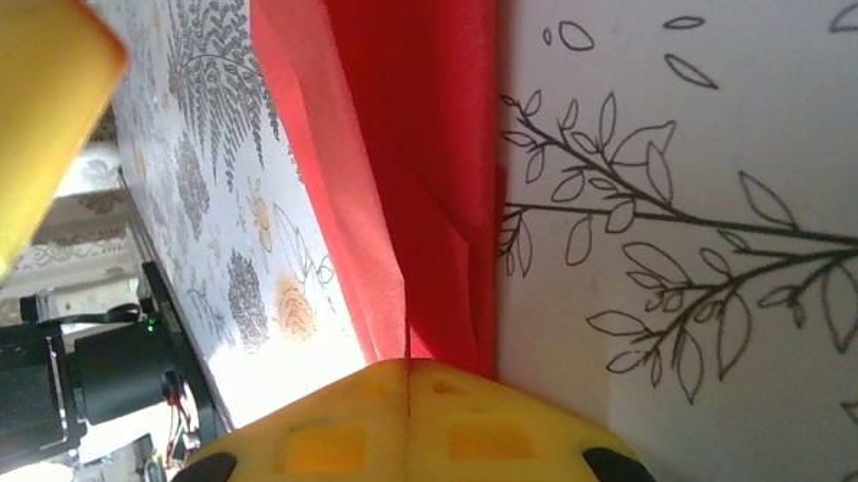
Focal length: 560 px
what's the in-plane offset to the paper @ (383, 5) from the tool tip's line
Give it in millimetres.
Left 4 mm and up 60 mm
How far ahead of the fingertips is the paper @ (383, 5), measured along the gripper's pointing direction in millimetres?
About 9 mm
